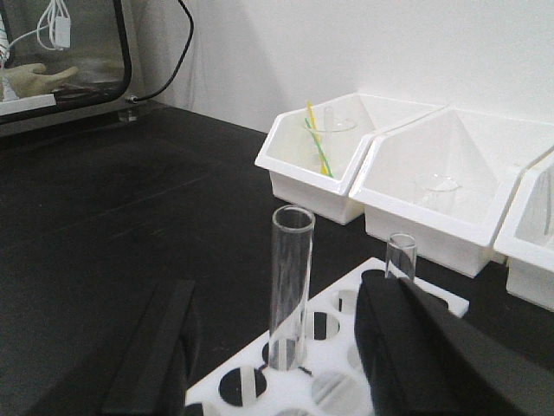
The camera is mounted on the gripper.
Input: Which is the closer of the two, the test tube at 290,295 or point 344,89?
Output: test tube at 290,295
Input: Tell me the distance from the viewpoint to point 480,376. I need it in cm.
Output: 6.8
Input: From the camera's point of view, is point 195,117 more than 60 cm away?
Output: Yep
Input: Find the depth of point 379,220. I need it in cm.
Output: 49.0
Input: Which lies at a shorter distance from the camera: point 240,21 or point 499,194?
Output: point 499,194
